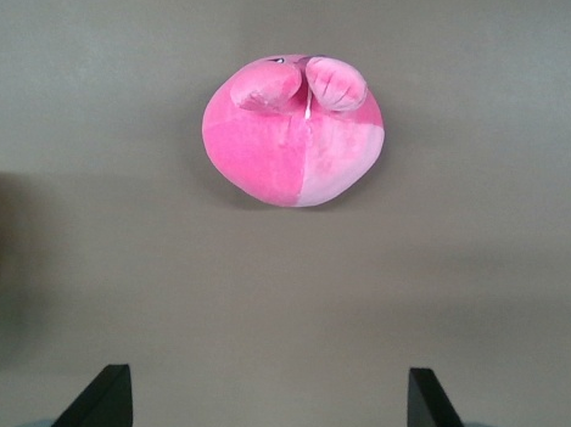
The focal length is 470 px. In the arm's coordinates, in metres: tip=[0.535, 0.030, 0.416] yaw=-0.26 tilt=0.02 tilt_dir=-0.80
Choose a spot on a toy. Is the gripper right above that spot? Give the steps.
Toy: pixel (294, 128)
Going straight down, the gripper lands at: (287, 214)
Offset right in the image ~ 0.009 m
Offset up in the image ~ 0.098 m
Image right, in the arm's axes = (cos(yaw), sin(yaw)) = (cos(-0.26), sin(-0.26)) = (0.966, -0.257)
Image up, in the arm's axes = (-sin(yaw), cos(yaw)) = (0.257, 0.966)
Move = offset right * image right + offset up * image up = 0.009 * (0.966, -0.257) + 0.098 * (0.257, 0.966) = (0.034, 0.092) m
Target = tip + move = (0.535, 0.030) + (0.034, 0.092) = (0.569, 0.122) m
Distance to move = sqrt(0.034**2 + 0.092**2) = 0.098 m
Lined up (within 0.02 m)? 0.098 >= 0.02, so no
